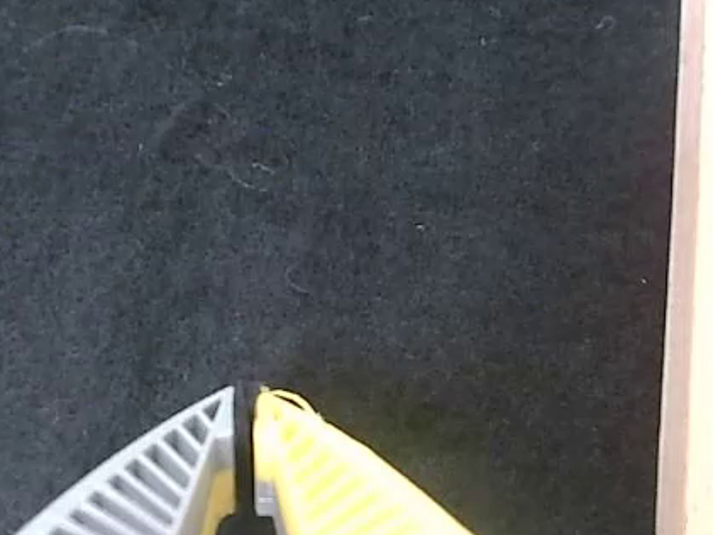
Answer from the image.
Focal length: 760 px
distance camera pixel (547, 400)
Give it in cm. It's roughly 13.7 centimeters from the lens.
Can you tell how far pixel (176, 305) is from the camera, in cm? The camera is 13.3 centimeters from pixel (176, 305).
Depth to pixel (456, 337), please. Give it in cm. Roughly 13.7 centimeters.
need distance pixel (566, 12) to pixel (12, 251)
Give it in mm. Around 111 millimeters.
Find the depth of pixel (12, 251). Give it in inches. 5.2 inches from the camera.
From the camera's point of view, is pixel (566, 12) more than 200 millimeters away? No
